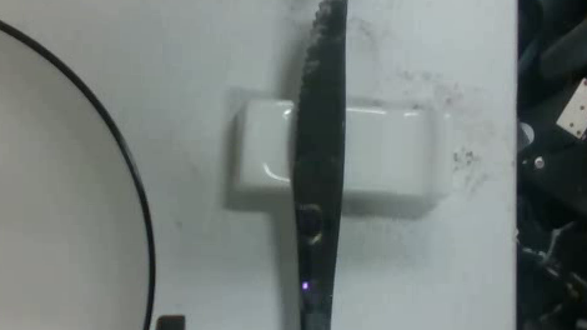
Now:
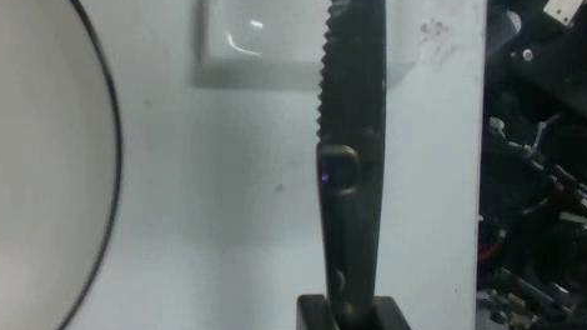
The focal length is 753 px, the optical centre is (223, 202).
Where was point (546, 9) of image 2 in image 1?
[559, 122]
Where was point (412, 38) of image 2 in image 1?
[444, 168]
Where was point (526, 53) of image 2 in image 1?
[538, 161]
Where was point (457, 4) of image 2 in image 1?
[487, 134]
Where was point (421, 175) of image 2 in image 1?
[454, 303]
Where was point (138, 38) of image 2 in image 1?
[171, 160]
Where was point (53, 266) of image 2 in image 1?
out of view
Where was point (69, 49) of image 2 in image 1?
[104, 172]
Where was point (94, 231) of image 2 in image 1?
out of view
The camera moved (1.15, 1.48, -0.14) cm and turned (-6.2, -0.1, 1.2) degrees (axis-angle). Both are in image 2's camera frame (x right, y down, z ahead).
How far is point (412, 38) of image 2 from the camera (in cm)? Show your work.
Match in image 1: (444, 168)
Lens distortion: small
Corrected for the turn = (444, 168) rotated by (6.2, 0.1, -1.2) degrees = (446, 81)
Disparity in y = 81 − 38 = 43 px
Pixels from centre = 81 − 202 = -121 px
Depth = (focal length × move down − pixels from centre × move ahead) ÷ disparity = (753 × 1.48 − (-121) × (-0.14)) ÷ 43 = (1114.44 − 16.94) ÷ 43 = 1097.5 ÷ 43 = 25.5 cm
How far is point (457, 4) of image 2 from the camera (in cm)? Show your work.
Match in image 1: (487, 134)
Lens distortion: small
Corrected for the turn = (487, 134) rotated by (6.2, 0.1, -1.2) degrees = (490, 45)
Disparity in y = 45 − 4 = 41 px
Pixels from centre = 45 − 202 = -157 px
Depth = (focal length × move down − pixels from centre × move ahead) ÷ disparity = (753 × 1.48 − (-157) × (-0.14)) ÷ 41 = (1114.44 − 21.98) ÷ 41 = 1092.46 ÷ 41 = 26.6 cm
